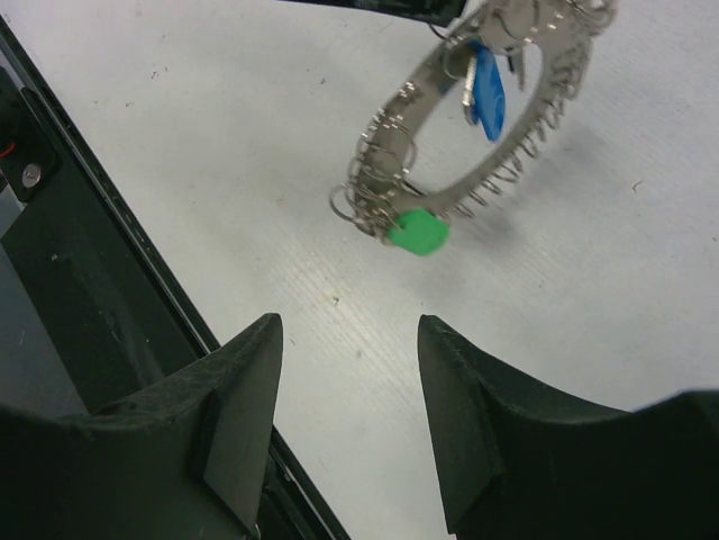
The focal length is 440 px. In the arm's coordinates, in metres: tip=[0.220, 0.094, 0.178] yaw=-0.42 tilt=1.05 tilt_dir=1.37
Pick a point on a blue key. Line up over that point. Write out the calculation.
Blue key: at (487, 90)
Where the gripper would land: (440, 329)
Gap right in the picture ≈ 0.048 m
Gap up in the picture ≈ 0.085 m
Picture right, in the arm's axes = (cos(yaw), sin(yaw)) = (cos(-0.42), sin(-0.42)) = (0.913, -0.408)
Picture up, in the arm's axes = (-sin(yaw), cos(yaw)) = (0.408, 0.913)
Move = gap right · picture right + gap up · picture up = 0.048 · (0.913, -0.408) + 0.085 · (0.408, 0.913) = (0.079, 0.058) m
New position = tip + move = (0.220, 0.094) + (0.079, 0.058) = (0.299, 0.152) m
Distance to move = √(0.079² + 0.058²) = 0.098 m
Lined up before moving (within 0.02 m)? 0.098 ≥ 0.02, so no
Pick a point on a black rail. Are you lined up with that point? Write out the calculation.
Black rail: at (67, 281)
Where the gripper would land: (440, 329)
Gap right in the picture ≈ -0.390 m
Gap up in the picture ≈ 0.048 m
Picture right, in the arm's axes = (cos(yaw), sin(yaw)) = (cos(-0.42), sin(-0.42)) = (0.913, -0.408)
Picture up, in the arm's axes = (-sin(yaw), cos(yaw)) = (0.408, 0.913)
Move = gap right · picture right + gap up · picture up = -0.390 · (0.913, -0.408) + 0.048 · (0.408, 0.913) = (-0.336, 0.203) m
New position = tip + move = (0.220, 0.094) + (-0.336, 0.203) = (-0.116, 0.297) m
Distance to move = √((-0.336)² + 0.203²) = 0.393 m
Lined up (within 0.02 m)? 0.393 ≥ 0.02, so no
